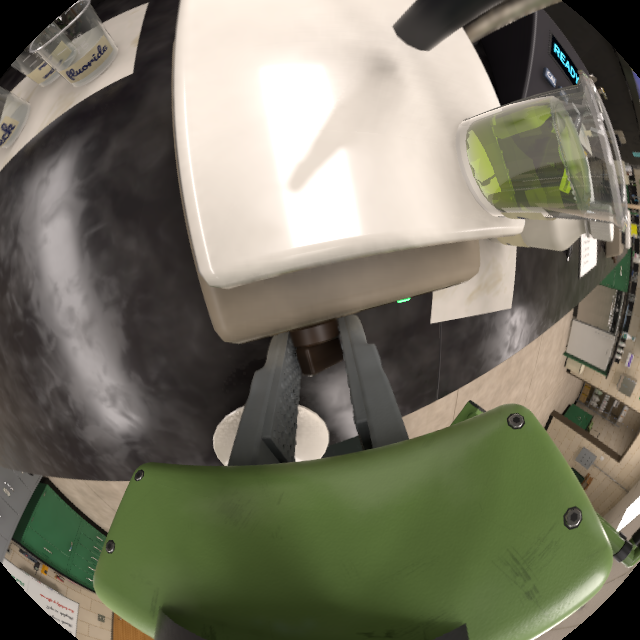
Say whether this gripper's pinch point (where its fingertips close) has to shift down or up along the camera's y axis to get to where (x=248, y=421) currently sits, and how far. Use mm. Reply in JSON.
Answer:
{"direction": "down", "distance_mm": 29}

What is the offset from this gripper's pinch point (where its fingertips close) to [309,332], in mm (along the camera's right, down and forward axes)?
(-4, 1, -32)

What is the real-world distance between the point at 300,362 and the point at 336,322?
2.7cm

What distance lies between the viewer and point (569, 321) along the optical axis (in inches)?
87.28

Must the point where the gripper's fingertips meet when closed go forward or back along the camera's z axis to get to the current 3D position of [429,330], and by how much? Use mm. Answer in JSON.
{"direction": "forward", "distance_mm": 53}

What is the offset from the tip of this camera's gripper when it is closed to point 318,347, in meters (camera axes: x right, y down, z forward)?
(0.000, 0.009, -0.026)

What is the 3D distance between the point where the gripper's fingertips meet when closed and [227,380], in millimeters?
79

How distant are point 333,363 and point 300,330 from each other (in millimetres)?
27

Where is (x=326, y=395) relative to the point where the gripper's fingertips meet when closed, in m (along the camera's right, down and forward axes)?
(0.006, 0.056, 0.043)

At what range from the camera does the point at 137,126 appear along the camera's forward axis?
93mm

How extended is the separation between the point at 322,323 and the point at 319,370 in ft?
0.078

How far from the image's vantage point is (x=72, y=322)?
11.6 cm

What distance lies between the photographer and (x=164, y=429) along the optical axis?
0.161 meters

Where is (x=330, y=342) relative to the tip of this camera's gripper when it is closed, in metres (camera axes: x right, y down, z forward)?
(0.006, 0.007, -0.019)

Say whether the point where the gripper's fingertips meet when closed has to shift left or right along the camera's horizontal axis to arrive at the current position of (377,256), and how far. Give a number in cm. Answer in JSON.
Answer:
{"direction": "right", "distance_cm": 2.4}

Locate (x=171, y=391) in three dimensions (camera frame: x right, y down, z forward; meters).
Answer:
(-0.113, 0.054, 0.154)

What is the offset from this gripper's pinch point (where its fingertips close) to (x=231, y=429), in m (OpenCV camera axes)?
(-0.065, 0.077, 0.014)

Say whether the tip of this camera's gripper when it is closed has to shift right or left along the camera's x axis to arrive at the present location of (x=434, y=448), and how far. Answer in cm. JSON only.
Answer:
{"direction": "right", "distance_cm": 2.3}

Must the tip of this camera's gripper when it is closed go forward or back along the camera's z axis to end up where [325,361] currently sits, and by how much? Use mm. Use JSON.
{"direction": "back", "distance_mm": 24}

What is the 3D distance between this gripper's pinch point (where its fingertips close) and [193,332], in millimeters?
85
